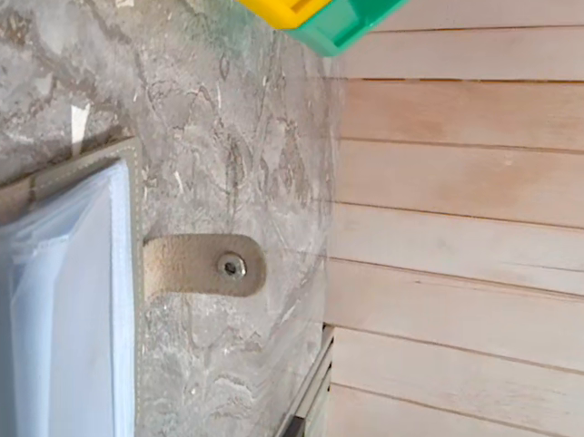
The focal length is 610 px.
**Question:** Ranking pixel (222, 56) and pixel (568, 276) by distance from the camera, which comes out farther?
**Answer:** pixel (568, 276)

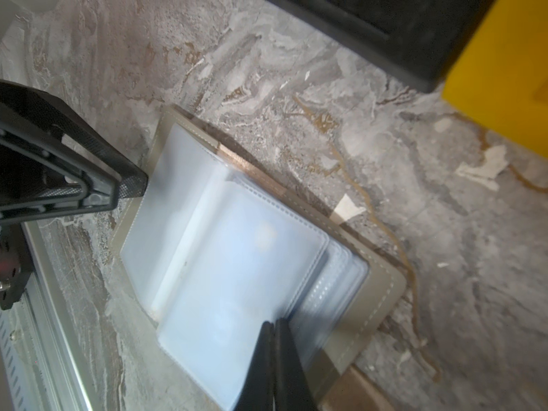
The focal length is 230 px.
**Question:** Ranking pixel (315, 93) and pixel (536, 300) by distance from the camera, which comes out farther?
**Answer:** pixel (315, 93)

